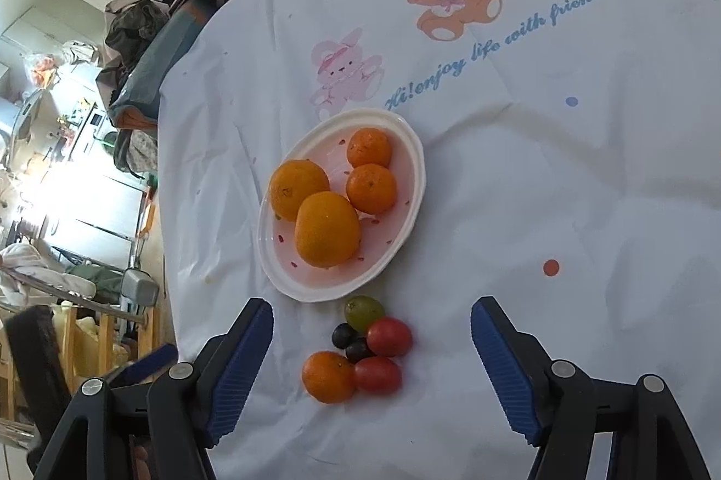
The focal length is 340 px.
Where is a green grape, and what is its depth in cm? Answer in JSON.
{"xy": [364, 310], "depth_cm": 25.4}
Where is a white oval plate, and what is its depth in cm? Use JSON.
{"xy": [411, 158], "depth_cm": 28.5}
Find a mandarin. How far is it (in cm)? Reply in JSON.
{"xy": [329, 376], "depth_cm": 23.7}
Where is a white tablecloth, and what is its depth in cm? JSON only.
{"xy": [578, 191], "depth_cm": 20.1}
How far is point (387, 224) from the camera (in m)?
0.294
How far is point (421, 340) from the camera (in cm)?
23.3
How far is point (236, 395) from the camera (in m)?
0.080
